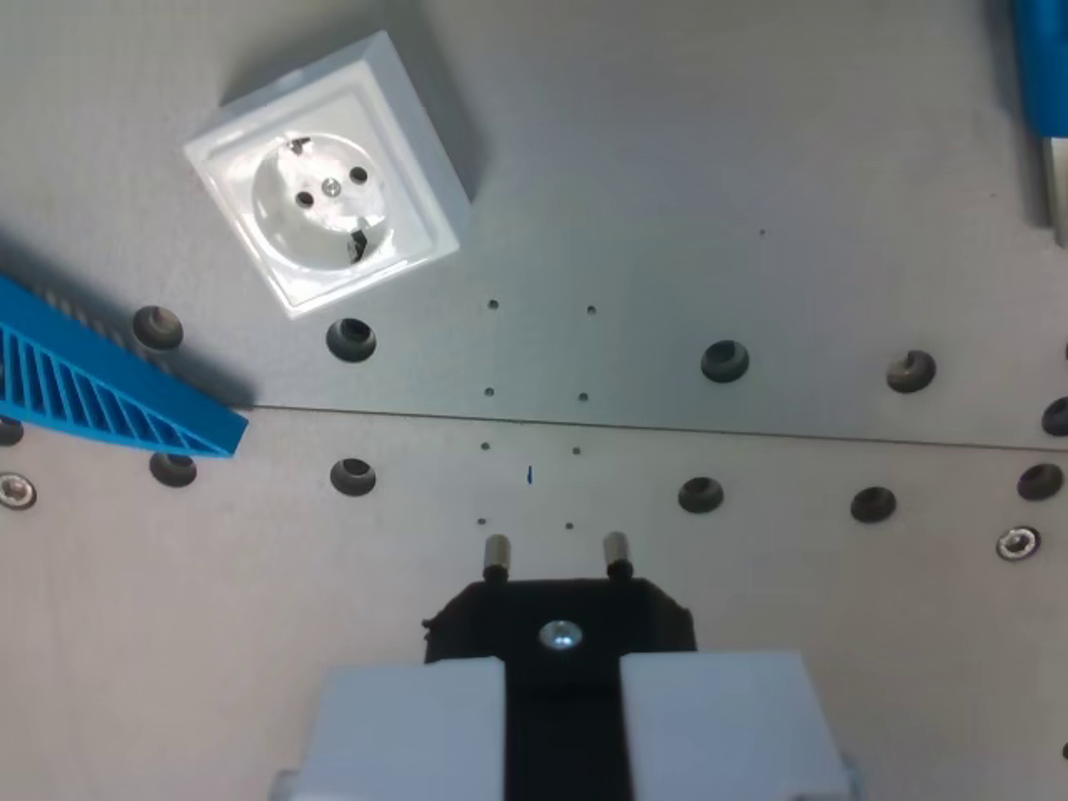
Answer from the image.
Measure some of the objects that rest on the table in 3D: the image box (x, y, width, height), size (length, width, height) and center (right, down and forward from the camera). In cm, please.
- white power socket: [185, 32, 286, 285]; [6.0, 6.0, 4.9]; [-5.8, -7.1, 31.0] cm

